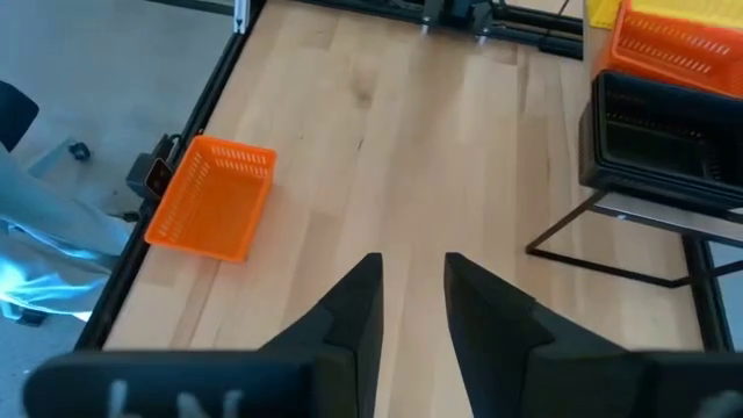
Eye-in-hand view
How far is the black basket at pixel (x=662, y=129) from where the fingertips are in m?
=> approximately 0.439 meters
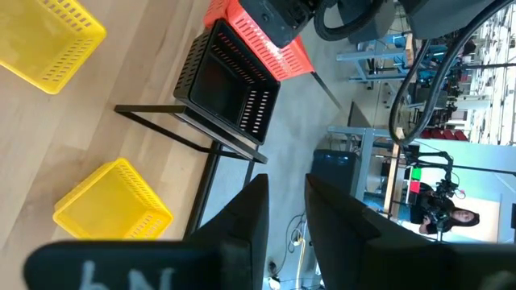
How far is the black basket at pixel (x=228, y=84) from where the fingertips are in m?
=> approximately 0.315 meters
